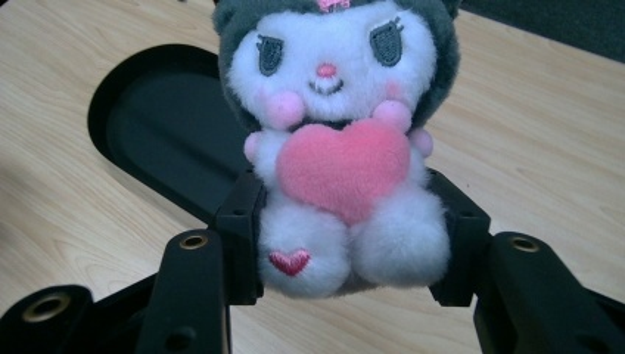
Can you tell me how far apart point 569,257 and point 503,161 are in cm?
9.9

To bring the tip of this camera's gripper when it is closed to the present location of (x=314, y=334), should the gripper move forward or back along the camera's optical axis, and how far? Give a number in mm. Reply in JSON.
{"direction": "forward", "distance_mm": 153}

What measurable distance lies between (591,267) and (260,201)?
1.060 feet

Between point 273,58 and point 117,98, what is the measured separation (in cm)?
35.2

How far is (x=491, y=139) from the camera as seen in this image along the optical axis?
323 millimetres

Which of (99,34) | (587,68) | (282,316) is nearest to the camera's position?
(282,316)

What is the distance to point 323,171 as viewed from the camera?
7.7 cm

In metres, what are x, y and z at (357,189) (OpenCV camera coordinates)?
(0.011, 0.003, 0.076)

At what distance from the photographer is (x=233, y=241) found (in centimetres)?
7.5

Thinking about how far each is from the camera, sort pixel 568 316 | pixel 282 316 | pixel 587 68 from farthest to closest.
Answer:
pixel 587 68, pixel 282 316, pixel 568 316

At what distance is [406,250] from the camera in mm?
72

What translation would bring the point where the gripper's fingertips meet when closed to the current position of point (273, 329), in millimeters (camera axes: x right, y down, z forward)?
(-41, 122, 157)

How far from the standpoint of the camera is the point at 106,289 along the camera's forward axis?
0.290 m

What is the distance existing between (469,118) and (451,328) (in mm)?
204

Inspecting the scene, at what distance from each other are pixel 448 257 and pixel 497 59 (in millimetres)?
365

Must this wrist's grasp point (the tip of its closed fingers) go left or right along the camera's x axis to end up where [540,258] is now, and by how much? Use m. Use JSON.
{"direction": "right", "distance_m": 0.037}

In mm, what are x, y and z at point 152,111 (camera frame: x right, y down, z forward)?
(-178, -73, 356)

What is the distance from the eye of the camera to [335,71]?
0.275 feet

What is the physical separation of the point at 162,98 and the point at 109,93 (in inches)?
2.19

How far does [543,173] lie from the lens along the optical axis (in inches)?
12.06

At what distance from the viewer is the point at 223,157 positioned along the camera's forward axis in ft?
1.078

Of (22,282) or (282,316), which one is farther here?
(22,282)

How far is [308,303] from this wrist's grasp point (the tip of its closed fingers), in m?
0.192

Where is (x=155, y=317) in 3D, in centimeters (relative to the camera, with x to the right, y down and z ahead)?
(-2.5, 2.3, 5.1)

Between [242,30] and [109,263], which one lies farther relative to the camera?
[109,263]

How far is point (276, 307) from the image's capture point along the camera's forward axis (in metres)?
0.275
